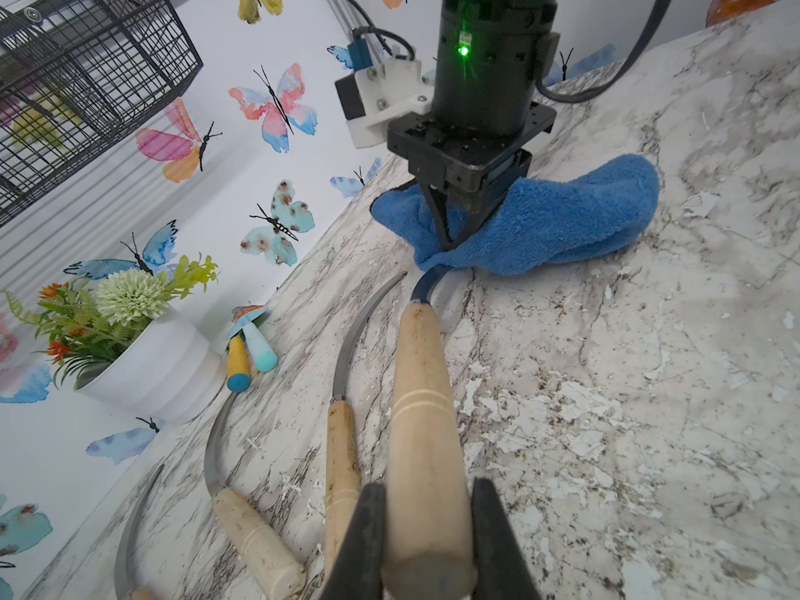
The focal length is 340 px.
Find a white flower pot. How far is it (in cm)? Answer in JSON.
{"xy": [162, 380], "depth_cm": 39.1}
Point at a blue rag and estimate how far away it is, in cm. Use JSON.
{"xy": [578, 219], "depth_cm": 19.9}
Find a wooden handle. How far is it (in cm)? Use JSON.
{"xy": [275, 567], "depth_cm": 20.8}
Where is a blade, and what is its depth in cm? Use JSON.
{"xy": [342, 371], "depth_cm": 31.8}
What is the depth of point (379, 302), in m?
0.377
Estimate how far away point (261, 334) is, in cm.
44.7
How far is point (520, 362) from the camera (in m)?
0.234
